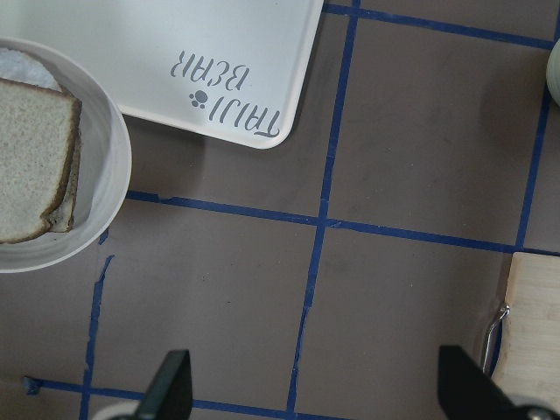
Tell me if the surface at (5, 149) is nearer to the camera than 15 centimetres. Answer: No
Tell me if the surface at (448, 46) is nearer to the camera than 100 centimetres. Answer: Yes
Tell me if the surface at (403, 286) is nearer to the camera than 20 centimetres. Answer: No
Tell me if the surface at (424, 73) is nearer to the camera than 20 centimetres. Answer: No
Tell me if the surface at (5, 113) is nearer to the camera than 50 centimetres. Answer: Yes
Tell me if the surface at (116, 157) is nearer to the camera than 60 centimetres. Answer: Yes
